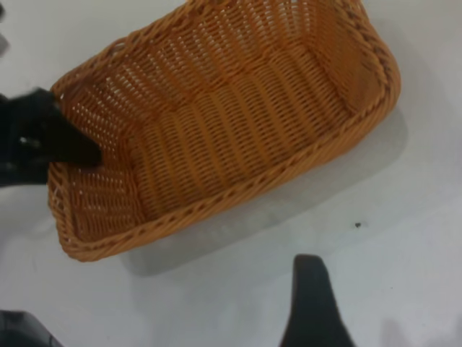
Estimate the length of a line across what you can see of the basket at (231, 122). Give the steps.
Physical span ≈ 27.2 cm
Opposite edges: (48, 174), (375, 30)
Span in the image = √((375 − 48)² + (174 − 30)²) = 357 px
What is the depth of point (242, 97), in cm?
43.0
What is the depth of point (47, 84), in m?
0.55
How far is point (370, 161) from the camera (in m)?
0.38
